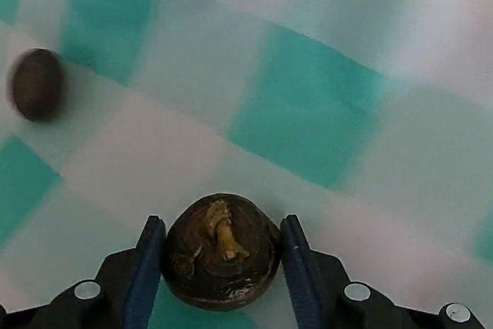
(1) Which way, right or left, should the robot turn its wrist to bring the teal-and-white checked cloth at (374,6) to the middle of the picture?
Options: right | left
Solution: right
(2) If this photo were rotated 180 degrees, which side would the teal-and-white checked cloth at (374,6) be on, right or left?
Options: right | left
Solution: left
